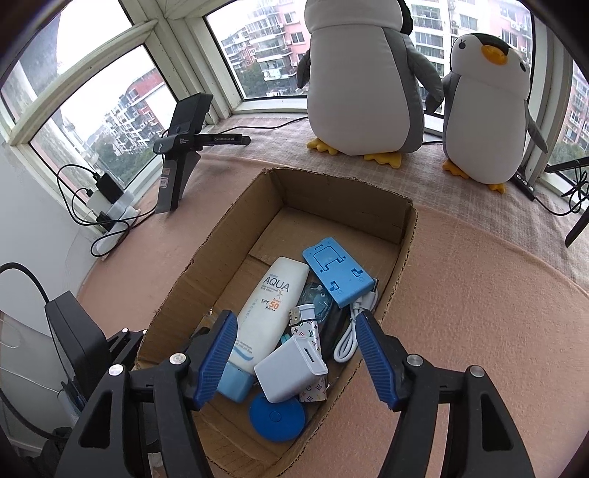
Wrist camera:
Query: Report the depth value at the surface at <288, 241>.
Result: Somewhere near 25.4 cm.
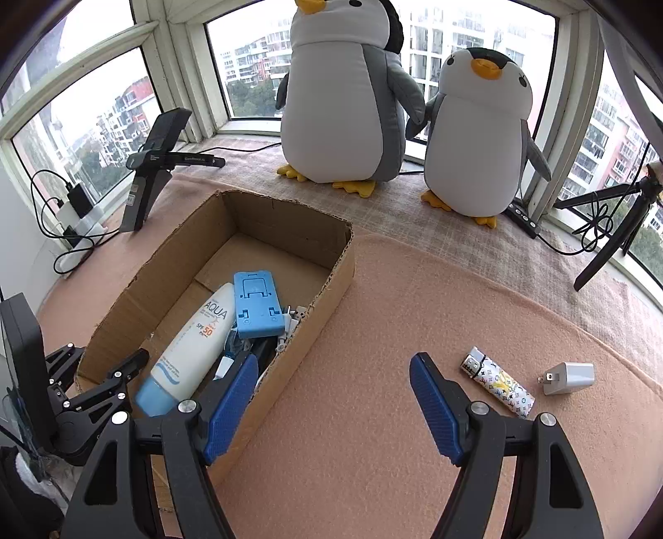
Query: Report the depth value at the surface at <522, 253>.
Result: Somewhere near 25.0 cm.
